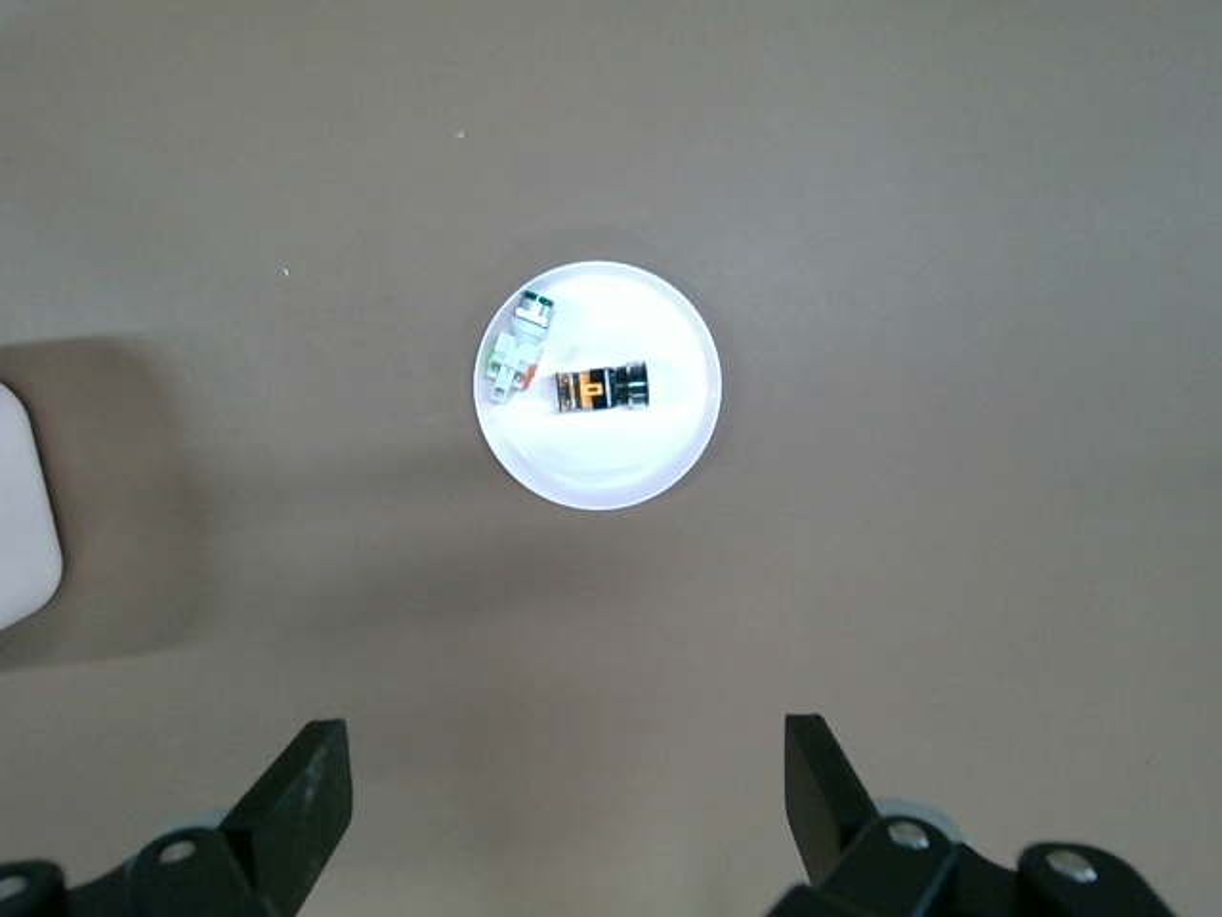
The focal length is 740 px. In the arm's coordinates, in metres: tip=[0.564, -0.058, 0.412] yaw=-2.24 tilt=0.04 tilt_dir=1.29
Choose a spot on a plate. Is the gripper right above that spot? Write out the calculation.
Plate: at (587, 459)
Spot straight below the gripper: (616, 468)
Gap right in the image ≈ -0.023 m
Gap up in the image ≈ 0.008 m
Image right, in the arm's axes = (cos(yaw), sin(yaw)) = (cos(-2.24), sin(-2.24)) = (-0.620, -0.784)
Image up, in the arm's axes = (-sin(yaw), cos(yaw)) = (0.784, -0.620)
Move = gap right × image right + gap up × image up = -0.023 × (-0.620, -0.784) + 0.008 × (0.784, -0.620) = (0.021, 0.013) m
Goal = tip + move = (0.564, -0.058) + (0.021, 0.013) = (0.585, -0.045) m
Distance to move = √(0.021² + 0.013²) = 0.025 m
Lined up (within 0.02 m)? 0.025 ≥ 0.02, so no
